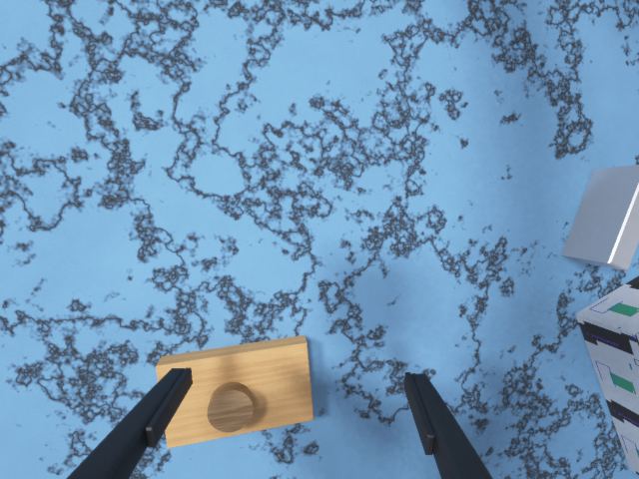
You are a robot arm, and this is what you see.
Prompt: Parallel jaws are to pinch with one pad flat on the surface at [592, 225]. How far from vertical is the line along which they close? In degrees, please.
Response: 90 degrees.

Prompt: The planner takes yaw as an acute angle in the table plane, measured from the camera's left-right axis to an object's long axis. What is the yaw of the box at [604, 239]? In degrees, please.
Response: 70 degrees.

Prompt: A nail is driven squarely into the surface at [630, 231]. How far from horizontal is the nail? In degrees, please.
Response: 90 degrees.

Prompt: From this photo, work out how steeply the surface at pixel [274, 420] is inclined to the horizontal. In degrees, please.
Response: 0 degrees.

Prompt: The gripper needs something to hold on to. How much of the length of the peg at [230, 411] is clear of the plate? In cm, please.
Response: 0.8 centimetres.

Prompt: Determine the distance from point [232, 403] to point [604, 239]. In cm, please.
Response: 21.9 centimetres.

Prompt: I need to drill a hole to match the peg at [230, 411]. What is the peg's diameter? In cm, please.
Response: 2.2 centimetres.

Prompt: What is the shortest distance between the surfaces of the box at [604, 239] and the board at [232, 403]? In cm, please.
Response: 16.7 centimetres.

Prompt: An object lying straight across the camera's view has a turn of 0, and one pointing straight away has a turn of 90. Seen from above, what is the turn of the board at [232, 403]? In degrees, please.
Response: 5 degrees.

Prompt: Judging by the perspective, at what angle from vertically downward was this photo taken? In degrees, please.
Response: 12 degrees.

